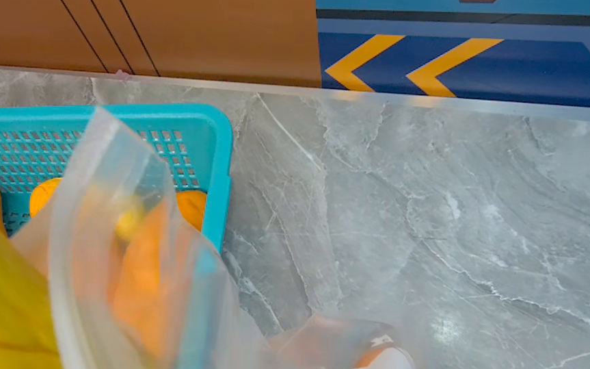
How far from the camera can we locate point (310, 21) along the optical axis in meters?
0.46

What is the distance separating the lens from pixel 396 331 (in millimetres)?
375

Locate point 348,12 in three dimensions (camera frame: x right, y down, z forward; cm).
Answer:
(4.6, -14.2, 44.5)

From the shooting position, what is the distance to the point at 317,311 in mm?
390

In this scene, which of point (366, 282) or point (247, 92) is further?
point (247, 92)

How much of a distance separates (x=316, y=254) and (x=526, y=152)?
0.21 metres

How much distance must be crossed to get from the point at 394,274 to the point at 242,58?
0.27 metres

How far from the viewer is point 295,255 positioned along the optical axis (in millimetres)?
417

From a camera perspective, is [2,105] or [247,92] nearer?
[247,92]

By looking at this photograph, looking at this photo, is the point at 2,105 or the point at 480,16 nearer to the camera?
the point at 480,16

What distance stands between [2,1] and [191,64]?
0.715ft

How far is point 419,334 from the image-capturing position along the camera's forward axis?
372mm

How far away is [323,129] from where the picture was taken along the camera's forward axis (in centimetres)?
48.0

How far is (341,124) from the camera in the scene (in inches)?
18.88

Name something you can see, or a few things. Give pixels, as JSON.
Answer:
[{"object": "zip-top bag", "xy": [128, 341]}]

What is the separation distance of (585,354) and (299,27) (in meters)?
0.36

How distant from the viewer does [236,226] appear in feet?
1.44

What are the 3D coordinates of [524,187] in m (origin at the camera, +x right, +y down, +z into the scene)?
(0.199, 0.005, 0.424)
